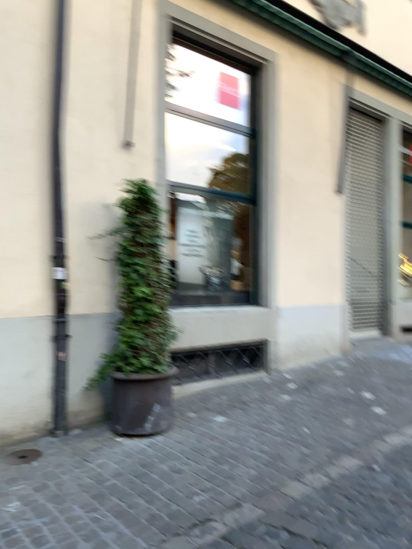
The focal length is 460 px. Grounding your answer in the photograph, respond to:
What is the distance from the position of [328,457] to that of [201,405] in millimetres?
1412

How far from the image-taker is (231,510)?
256 centimetres

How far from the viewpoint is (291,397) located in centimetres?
438

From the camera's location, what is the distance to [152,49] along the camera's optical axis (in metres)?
4.70

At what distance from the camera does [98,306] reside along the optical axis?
422 centimetres

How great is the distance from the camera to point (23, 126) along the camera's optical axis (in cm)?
381

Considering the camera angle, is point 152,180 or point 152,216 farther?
point 152,180

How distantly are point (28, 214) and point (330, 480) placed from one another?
3029mm

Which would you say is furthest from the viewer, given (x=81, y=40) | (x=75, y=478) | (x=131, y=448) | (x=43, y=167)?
(x=81, y=40)

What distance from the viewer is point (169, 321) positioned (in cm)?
480

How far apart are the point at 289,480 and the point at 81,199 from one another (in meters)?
2.87

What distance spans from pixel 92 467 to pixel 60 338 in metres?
1.24

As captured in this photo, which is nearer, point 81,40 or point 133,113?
point 81,40

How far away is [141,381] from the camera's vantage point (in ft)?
12.5

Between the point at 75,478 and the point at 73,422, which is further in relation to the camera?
the point at 73,422

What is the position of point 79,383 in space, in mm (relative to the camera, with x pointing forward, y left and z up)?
(4023, 1109, -1018)

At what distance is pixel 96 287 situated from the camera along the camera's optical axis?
4223mm

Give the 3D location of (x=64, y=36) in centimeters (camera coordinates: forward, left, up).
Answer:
(408, 126, 208)

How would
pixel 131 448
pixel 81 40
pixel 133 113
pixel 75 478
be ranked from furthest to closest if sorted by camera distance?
pixel 133 113 > pixel 81 40 > pixel 131 448 > pixel 75 478

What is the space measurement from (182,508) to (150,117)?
11.8ft

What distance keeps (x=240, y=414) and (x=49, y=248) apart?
2198mm

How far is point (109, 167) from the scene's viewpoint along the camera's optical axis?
4.34 m

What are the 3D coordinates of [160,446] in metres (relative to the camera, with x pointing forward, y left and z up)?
(3.43, 0.33, -1.34)
